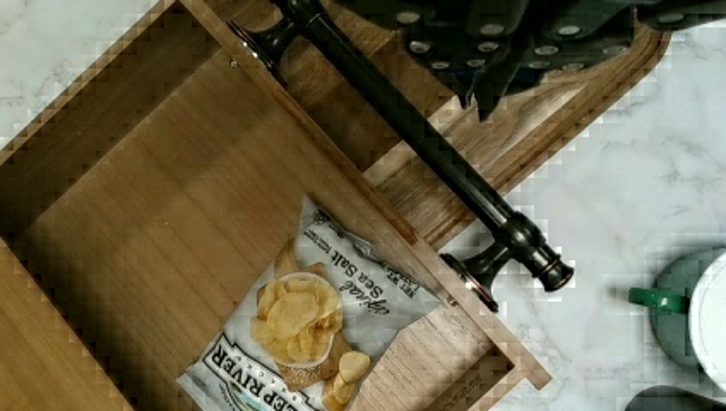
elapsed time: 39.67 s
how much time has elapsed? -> 39.67 seconds have elapsed.
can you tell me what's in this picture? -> a robot's wrist view of an open wooden drawer with a black handle and a bag of sea salt chips inside, with a wooden tray and a green and white cup on a marbled surface nearby.
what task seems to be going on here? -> putting something in or taking it out of a drawer
So how far away from us is point <119, 88> in this picture (cm)? -> I'd say 40.7 centimeters.
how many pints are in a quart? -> there are 2 pints in a quart.
Give me the depth of the chip bag at pixel <321, 329>. (in cm) -> About 36.9 centimeters from the camera.
